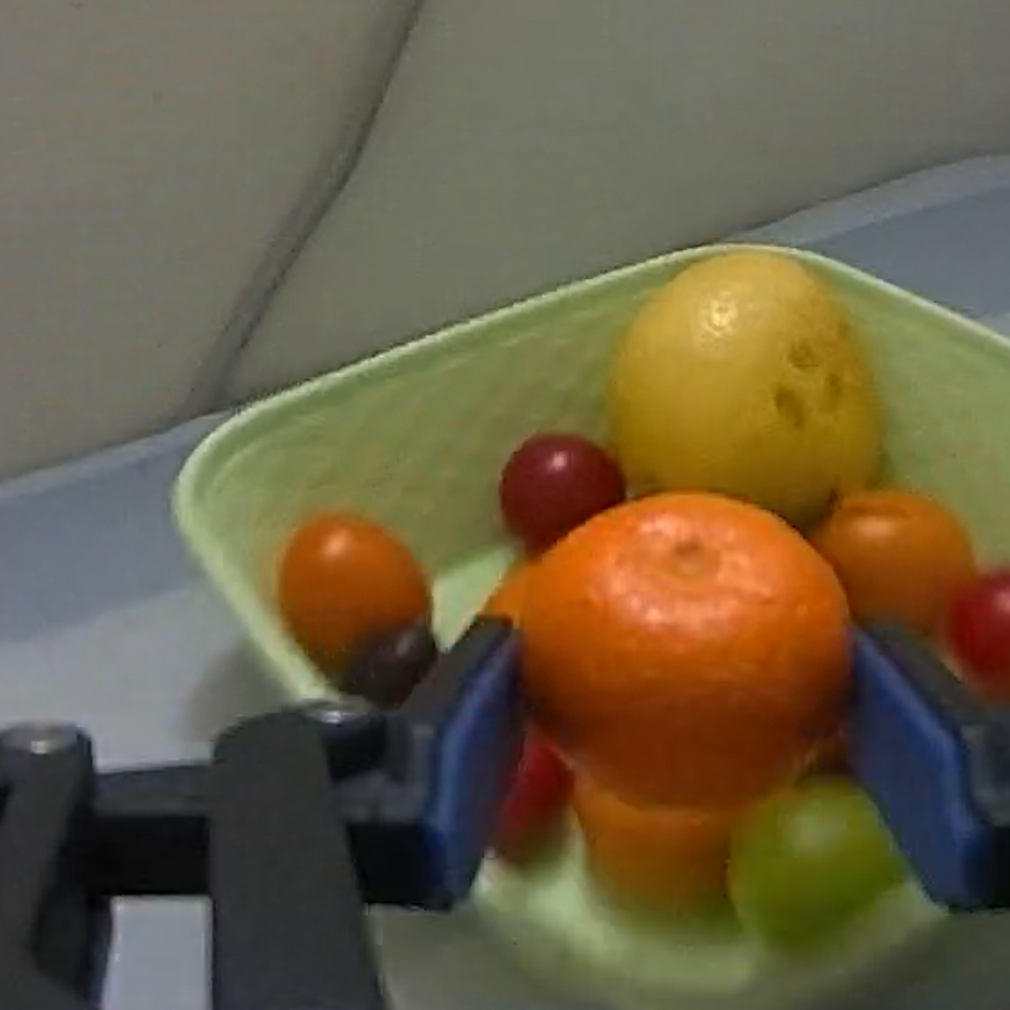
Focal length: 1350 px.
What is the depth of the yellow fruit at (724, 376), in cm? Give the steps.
True size ≈ 5.9 cm
Opposite edges: (615, 356), (881, 407)
Size in the image = √((881 - 615)² + (407 - 356)²) = 271 px
Distance = focal length · true size / size in the image = 1350 · 5.9 / 271 = 29.4 cm
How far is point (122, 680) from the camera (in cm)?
26.9
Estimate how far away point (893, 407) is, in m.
0.32
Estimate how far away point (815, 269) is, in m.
0.33
